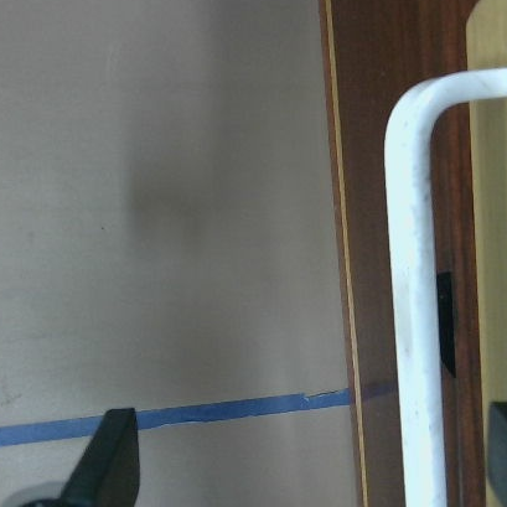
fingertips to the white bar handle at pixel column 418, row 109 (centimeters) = 8.9
